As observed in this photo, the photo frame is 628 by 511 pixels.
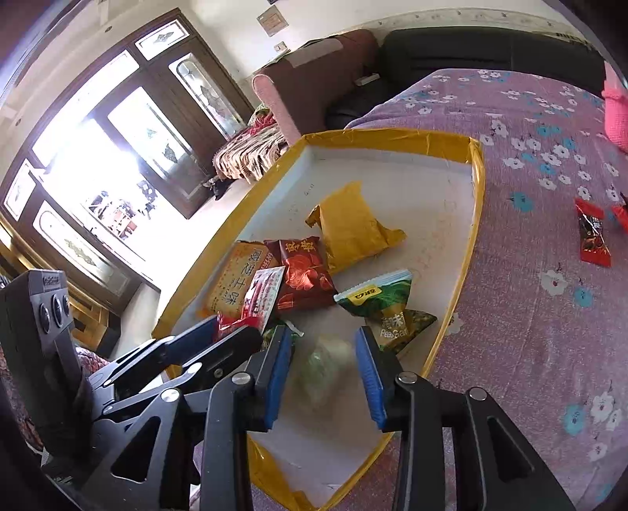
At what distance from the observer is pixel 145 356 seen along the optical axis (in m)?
0.123

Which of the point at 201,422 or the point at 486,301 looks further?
the point at 486,301

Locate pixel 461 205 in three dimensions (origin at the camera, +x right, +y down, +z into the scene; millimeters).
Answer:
(126, -58, 184)

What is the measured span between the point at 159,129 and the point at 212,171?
92.5 centimetres

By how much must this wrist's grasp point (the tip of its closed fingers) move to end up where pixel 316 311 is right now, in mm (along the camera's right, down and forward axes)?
(-5, -4, 58)

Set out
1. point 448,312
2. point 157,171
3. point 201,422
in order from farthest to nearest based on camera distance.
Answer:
point 157,171 → point 448,312 → point 201,422

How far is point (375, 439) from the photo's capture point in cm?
11.9

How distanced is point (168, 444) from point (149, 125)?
3.179 m

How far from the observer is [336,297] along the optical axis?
5.79 inches

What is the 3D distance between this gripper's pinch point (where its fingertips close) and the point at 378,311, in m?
0.036

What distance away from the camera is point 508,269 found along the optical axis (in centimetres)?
14.1

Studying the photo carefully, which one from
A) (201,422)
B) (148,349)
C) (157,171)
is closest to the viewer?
(201,422)

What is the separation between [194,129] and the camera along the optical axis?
2.285 meters

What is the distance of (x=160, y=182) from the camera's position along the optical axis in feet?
7.487

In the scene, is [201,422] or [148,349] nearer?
[201,422]

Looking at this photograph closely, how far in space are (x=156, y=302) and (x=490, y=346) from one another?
8.237ft

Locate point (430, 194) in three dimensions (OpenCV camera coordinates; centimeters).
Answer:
(10.4, -7.2, 20.5)

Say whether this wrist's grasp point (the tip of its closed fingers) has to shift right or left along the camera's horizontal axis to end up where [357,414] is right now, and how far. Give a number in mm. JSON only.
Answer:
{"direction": "right", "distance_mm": 22}

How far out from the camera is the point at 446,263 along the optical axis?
0.164 meters

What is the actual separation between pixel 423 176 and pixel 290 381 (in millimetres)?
227

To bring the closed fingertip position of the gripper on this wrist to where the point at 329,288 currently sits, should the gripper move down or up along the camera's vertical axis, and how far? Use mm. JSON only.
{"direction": "up", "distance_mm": 23}

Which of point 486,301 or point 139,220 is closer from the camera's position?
point 486,301

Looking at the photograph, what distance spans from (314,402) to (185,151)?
3.148 meters

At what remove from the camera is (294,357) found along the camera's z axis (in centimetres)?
17.2

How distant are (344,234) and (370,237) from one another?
21mm

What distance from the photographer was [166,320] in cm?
21.3

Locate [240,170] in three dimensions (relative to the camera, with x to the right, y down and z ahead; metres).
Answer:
(-0.751, -0.929, 2.024)
